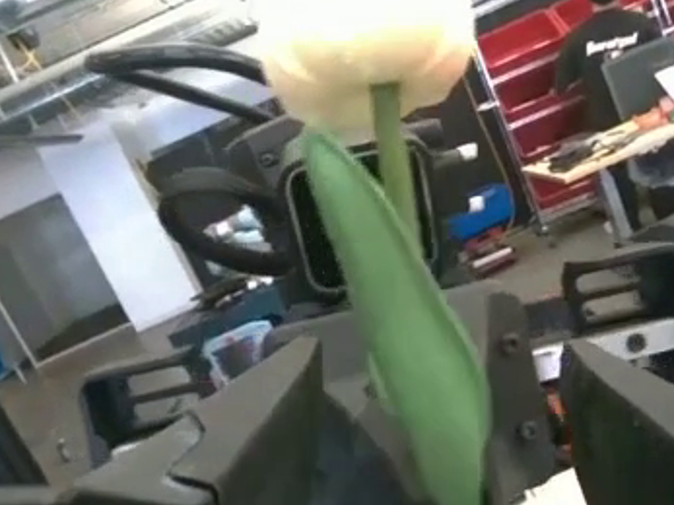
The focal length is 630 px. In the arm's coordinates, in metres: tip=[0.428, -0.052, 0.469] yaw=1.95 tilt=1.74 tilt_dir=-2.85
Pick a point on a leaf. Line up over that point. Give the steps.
Leaf: at (404, 348)
Spot straight below the gripper: (447, 361)
Offset right in the picture: about -0.005 m
Offset up in the picture: about -0.009 m (as if seen from straight overhead; perspective puts the point's pixel above the landing spot)
Picture right, in the arm's axes = (cos(yaw), sin(yaw)) = (cos(1.95), sin(1.95)) = (-0.370, 0.929)
Picture up, in the arm's axes = (-sin(yaw), cos(yaw)) = (-0.929, -0.370)
Move = offset right * picture right + offset up * picture up = -0.005 * (-0.370, 0.929) + (-0.009) * (-0.929, -0.370) = (0.010, -0.001) m
Target = tip + move = (0.428, -0.052) + (0.010, -0.001) = (0.438, -0.053) m
Length of the move = sqrt(0.010^2 + (-0.001)^2) = 0.010 m
Lined up to begin with (within 0.02 m)? 0.010 < 0.02, so yes
